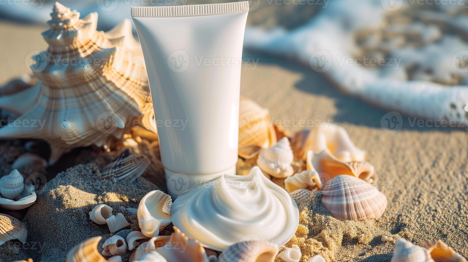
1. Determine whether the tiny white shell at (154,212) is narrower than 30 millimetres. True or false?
True.
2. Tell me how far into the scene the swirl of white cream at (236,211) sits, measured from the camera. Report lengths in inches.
I'd say 8.6 inches.
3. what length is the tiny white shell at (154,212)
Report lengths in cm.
Around 2.3 centimetres, longest side.
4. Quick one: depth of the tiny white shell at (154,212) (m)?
0.225 metres.
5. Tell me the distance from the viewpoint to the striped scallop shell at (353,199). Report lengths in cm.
About 23.8 centimetres.
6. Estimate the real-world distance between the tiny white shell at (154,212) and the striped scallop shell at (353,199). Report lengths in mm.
approx 102 millimetres
